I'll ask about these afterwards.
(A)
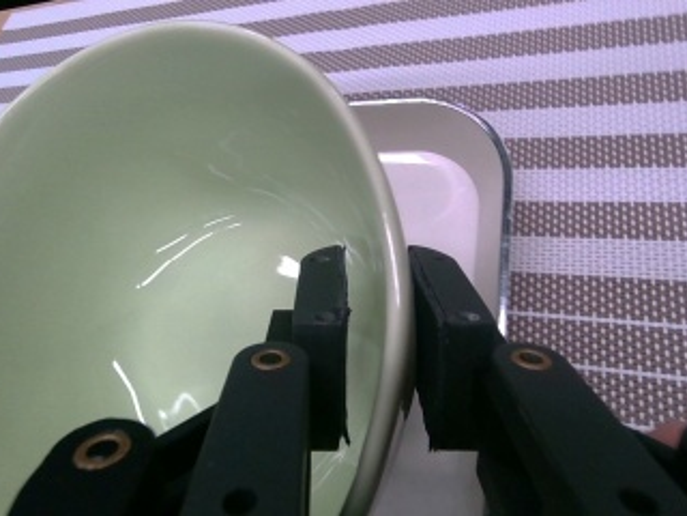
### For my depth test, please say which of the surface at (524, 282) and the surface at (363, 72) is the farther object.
surface at (363, 72)

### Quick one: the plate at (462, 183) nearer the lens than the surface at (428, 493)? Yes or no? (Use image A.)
no

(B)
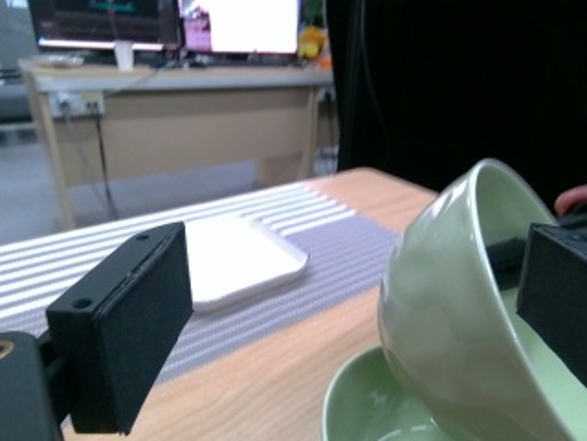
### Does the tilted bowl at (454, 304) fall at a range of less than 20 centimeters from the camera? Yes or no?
yes

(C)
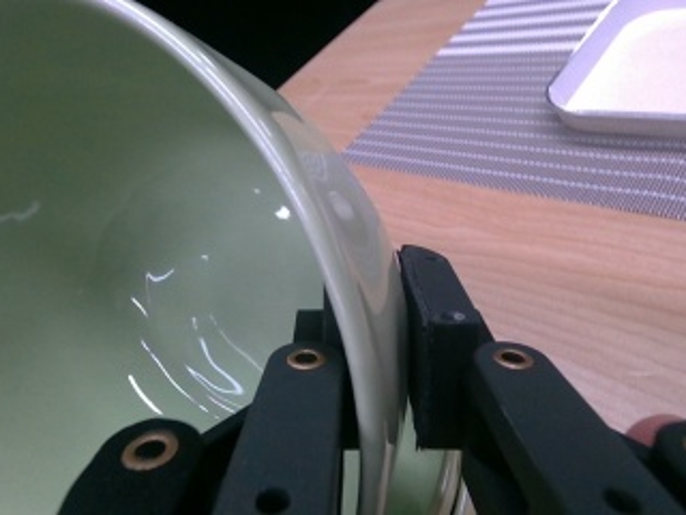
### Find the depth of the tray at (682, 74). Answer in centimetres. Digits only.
27.4

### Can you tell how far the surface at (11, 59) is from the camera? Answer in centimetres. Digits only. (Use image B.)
345.2

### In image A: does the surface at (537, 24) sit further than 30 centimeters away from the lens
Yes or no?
no

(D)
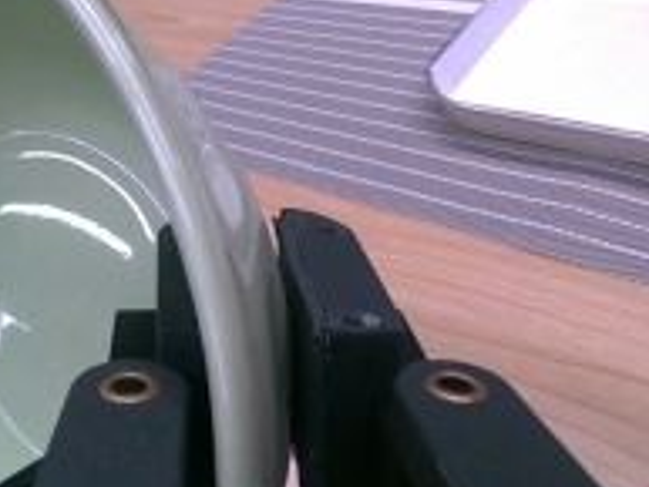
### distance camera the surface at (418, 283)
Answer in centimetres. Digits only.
27.0

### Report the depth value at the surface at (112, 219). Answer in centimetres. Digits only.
14.9

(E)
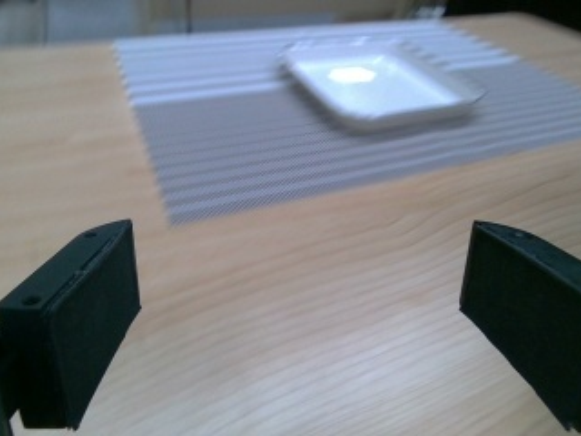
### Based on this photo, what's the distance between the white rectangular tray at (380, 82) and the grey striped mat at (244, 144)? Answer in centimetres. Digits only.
17.8

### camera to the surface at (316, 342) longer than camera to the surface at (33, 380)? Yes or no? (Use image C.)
no

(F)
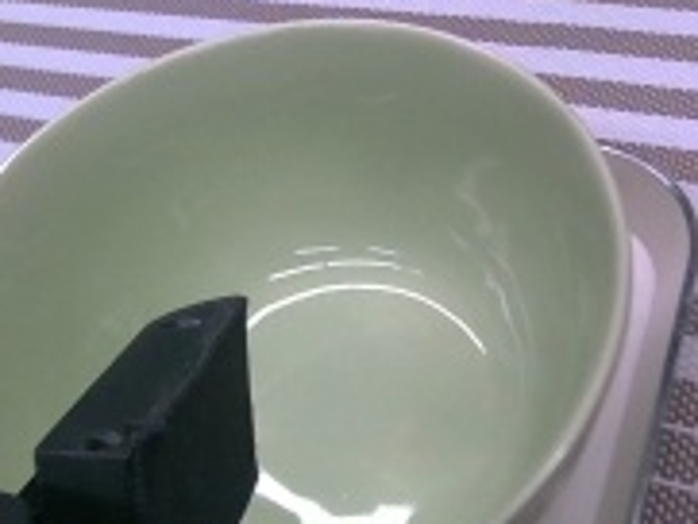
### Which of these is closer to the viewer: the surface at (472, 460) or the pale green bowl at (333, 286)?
surface at (472, 460)

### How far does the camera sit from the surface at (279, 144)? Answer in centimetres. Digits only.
19.2

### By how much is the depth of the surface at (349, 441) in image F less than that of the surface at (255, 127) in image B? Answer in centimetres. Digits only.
170.5

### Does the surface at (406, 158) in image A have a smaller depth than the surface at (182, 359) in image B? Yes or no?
yes

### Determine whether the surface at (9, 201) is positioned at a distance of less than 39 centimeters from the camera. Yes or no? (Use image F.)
yes

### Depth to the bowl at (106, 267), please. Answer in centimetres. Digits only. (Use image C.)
16.7

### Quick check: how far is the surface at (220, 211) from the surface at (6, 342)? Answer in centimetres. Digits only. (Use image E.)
17.8

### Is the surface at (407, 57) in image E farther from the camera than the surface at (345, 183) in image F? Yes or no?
yes

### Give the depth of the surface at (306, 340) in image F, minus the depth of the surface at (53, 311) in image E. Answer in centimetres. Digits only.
14.9

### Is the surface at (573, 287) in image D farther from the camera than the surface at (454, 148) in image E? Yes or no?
no

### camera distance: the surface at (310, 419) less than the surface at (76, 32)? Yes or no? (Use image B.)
yes

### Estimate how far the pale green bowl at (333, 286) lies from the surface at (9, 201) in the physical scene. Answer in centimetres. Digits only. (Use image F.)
7.5

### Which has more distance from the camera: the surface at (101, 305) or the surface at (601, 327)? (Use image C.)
surface at (601, 327)

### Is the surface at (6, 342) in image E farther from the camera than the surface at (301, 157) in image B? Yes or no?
no

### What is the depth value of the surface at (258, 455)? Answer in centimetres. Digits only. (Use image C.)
5.2

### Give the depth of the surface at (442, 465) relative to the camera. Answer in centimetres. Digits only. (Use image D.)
6.3

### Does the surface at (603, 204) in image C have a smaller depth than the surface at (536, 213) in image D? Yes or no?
yes

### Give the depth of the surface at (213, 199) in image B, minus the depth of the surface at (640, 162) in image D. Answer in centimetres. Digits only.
197.3

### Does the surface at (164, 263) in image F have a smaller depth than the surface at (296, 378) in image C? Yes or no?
no

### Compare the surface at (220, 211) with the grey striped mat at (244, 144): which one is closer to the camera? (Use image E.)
surface at (220, 211)

